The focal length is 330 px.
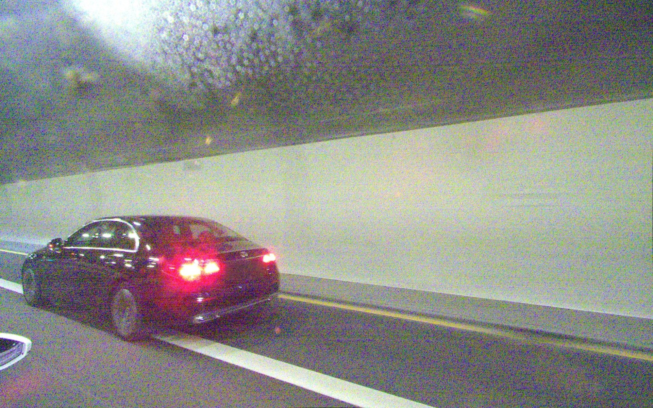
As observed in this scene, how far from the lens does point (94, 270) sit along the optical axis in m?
4.43

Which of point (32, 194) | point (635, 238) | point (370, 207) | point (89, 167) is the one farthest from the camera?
point (32, 194)

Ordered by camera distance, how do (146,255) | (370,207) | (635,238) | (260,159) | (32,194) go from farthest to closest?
(32,194) > (260,159) > (370,207) > (635,238) > (146,255)

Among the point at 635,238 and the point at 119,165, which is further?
the point at 119,165

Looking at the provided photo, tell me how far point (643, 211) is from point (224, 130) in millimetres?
8578

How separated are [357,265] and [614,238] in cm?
426

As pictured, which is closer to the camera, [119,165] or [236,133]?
[236,133]

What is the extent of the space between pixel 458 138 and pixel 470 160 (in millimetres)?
437

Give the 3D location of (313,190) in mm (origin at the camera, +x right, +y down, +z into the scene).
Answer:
(-313, -453, 7918)

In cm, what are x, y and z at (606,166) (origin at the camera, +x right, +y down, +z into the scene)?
(424, -64, 505)

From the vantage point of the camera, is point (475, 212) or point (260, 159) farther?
point (260, 159)

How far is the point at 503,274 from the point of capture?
5659 mm

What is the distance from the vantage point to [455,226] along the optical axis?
6213mm

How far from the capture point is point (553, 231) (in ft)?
17.8

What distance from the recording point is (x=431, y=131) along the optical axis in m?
6.23

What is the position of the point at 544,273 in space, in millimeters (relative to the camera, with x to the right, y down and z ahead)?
(3521, 984, 5405)

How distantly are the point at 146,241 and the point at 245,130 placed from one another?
480 centimetres

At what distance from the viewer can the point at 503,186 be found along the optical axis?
5.82 metres

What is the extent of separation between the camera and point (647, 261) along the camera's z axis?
478 centimetres

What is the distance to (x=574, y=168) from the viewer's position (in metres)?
5.26

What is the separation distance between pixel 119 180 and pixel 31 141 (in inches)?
230

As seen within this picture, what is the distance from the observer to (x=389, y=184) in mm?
6901

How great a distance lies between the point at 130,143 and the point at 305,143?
23.0 ft
